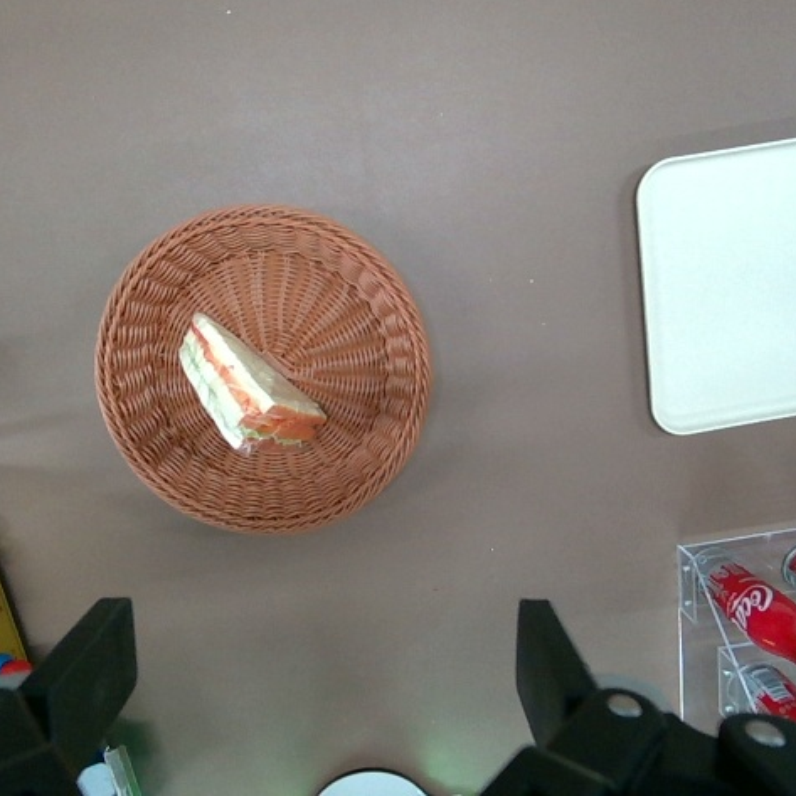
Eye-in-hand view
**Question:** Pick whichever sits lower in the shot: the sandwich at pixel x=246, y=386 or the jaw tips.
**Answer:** The jaw tips

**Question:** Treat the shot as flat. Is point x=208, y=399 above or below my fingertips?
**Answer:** Above

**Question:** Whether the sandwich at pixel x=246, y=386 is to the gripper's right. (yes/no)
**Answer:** No

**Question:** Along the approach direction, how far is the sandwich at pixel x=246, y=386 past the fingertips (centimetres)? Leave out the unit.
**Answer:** 36.0

